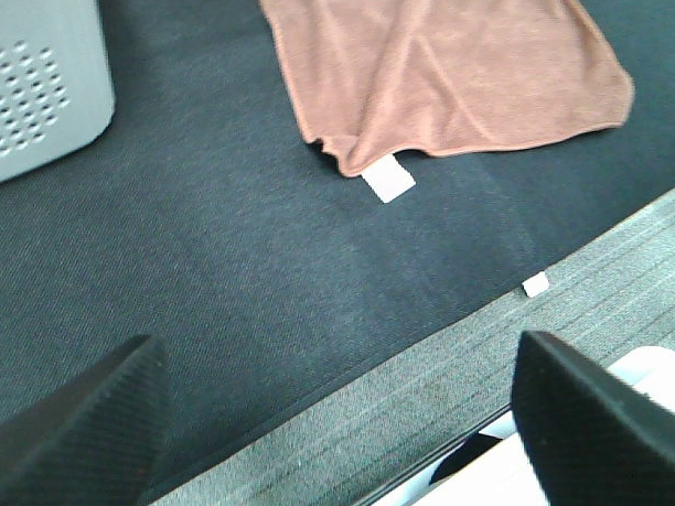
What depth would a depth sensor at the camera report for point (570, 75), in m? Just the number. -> 0.502
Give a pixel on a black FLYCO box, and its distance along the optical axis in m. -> Black FLYCO box not visible
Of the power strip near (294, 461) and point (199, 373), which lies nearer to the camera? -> Not found
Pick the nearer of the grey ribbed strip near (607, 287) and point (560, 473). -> point (560, 473)
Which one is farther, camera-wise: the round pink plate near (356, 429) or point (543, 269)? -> No round pink plate in view
